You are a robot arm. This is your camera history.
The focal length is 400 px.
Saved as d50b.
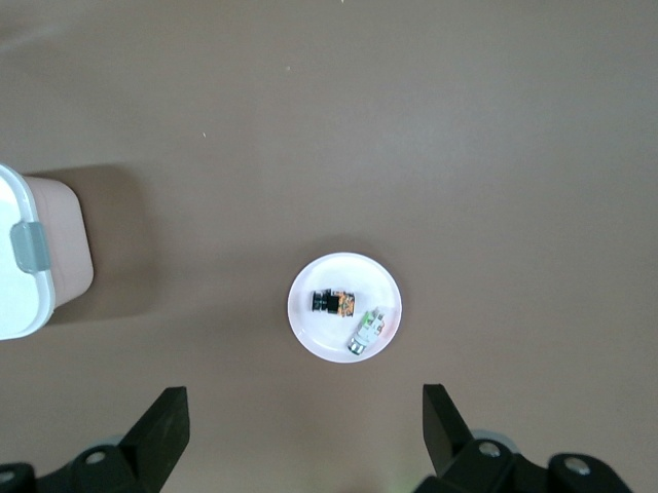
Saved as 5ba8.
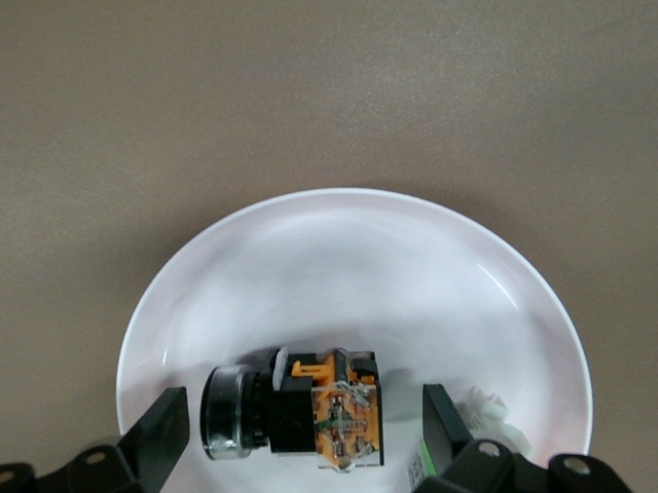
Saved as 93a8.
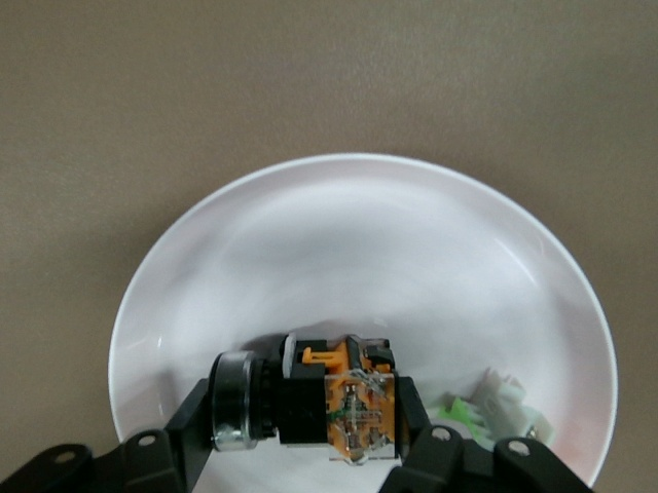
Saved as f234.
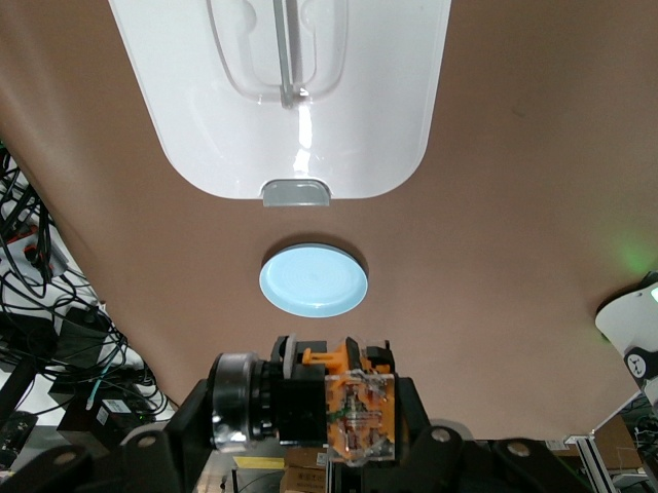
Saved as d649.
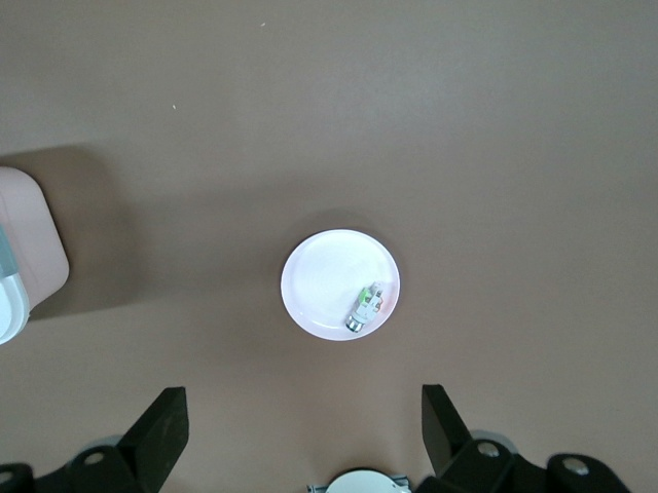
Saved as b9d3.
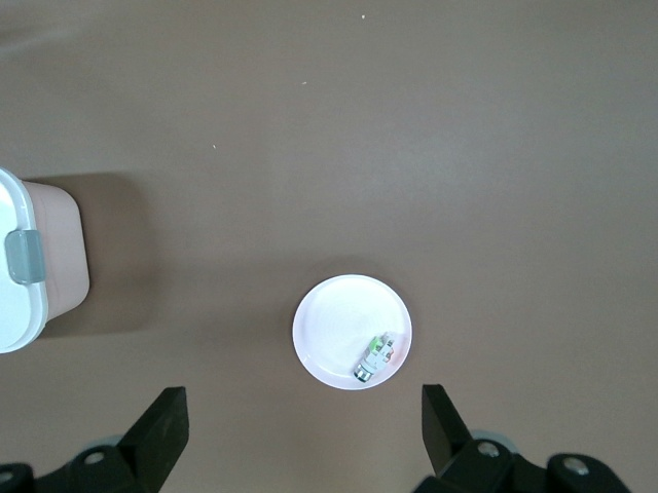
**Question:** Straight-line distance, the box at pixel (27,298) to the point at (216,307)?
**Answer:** 9.7 inches

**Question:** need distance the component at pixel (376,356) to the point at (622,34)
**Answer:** 23.3 inches

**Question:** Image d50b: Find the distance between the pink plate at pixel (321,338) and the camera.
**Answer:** 26.3 inches

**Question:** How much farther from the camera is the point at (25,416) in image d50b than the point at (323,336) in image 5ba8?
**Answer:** 21.9 inches

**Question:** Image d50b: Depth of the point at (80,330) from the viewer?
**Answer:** 27.1 inches

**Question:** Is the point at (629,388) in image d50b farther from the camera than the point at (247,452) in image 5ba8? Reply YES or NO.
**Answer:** YES

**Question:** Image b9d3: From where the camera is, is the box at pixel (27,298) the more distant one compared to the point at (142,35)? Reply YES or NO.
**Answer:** NO

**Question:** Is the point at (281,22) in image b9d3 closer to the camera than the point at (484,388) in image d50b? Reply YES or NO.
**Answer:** YES

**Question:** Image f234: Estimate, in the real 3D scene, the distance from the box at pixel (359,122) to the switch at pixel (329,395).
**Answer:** 10.0 inches

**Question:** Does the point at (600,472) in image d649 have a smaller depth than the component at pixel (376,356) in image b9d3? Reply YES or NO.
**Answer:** YES

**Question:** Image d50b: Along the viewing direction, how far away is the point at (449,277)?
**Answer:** 25.4 inches

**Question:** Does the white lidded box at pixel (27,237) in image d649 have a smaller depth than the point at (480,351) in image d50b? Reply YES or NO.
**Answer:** YES

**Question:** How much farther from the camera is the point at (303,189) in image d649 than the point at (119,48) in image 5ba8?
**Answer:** 17.5 inches

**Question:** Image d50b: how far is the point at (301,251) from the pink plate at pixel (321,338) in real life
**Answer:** 5.9 inches

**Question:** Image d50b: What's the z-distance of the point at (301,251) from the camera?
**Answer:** 25.6 inches

